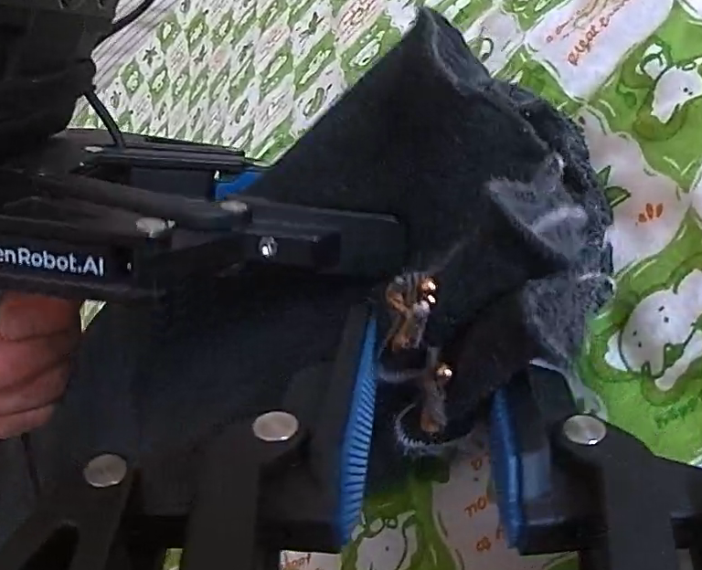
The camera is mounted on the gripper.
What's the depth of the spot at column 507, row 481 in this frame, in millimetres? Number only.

77

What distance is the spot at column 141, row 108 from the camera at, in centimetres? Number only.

61.6

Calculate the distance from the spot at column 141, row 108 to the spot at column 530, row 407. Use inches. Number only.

25.2

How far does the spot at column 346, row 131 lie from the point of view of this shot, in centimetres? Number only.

13.0

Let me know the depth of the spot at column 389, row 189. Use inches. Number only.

5.0

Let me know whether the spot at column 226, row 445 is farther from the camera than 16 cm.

no

